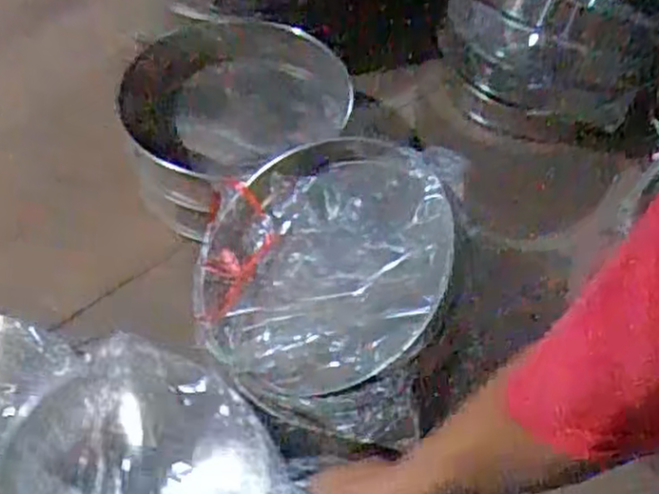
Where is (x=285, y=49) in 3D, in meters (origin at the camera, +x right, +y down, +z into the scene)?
(-0.063, -0.287, 1.108)

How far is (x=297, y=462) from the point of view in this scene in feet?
2.55

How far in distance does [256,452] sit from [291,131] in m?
0.60

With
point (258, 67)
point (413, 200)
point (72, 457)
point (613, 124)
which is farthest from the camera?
point (613, 124)

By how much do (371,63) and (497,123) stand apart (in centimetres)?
22.7

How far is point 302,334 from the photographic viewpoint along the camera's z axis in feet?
2.63

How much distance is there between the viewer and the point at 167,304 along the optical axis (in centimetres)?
104.6

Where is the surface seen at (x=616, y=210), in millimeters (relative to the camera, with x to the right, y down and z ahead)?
(381, -47, 987)

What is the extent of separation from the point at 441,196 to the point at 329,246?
0.552 ft

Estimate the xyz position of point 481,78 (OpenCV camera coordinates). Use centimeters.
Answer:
(23.8, -26.1, 117.7)

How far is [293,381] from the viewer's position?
80.4 cm

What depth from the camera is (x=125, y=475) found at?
0.77 meters

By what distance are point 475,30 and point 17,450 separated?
2.819 ft

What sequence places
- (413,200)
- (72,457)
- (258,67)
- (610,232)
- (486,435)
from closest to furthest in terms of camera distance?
(486,435) < (72,457) < (413,200) < (610,232) < (258,67)

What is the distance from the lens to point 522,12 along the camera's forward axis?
1119 millimetres

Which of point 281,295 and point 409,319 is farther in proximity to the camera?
point 281,295

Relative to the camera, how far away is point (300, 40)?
109.8cm

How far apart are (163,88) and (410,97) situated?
0.39m

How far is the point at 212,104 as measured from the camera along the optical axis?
114.2cm

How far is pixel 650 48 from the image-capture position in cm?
120.7

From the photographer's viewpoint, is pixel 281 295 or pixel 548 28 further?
pixel 548 28

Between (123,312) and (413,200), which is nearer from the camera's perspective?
(413,200)

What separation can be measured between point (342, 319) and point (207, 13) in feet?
2.01
